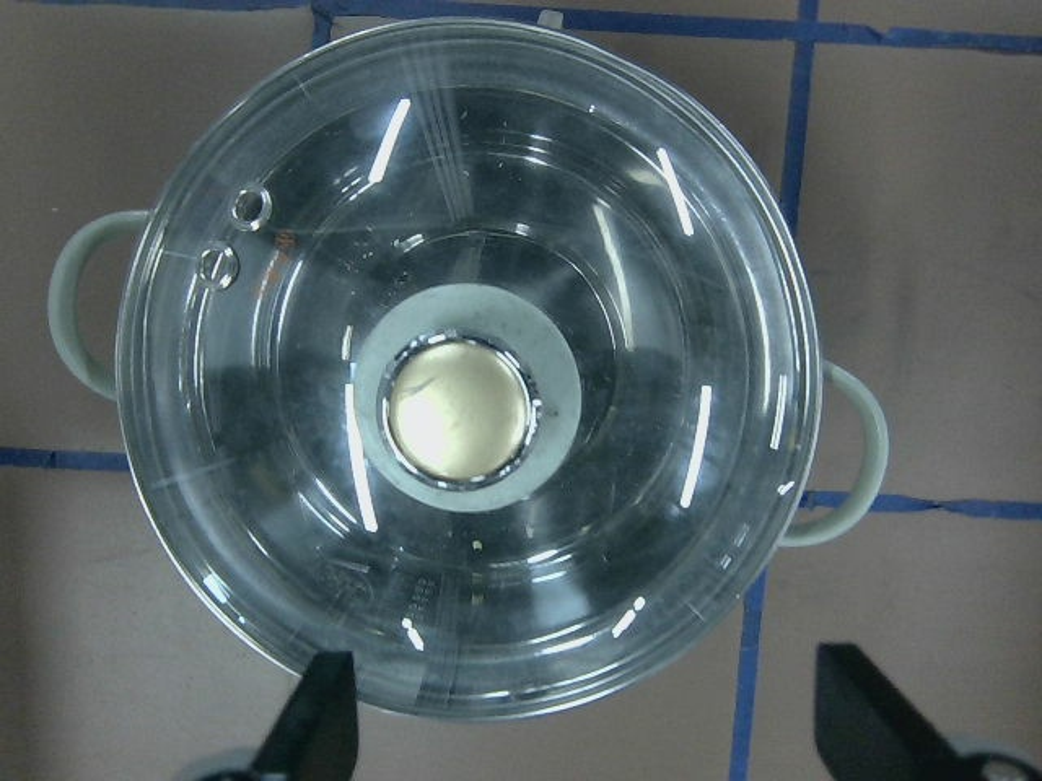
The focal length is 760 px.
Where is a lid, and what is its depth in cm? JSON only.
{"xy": [468, 373], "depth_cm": 20.0}
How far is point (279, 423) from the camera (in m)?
0.306
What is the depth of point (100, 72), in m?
0.377
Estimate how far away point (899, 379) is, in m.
0.388
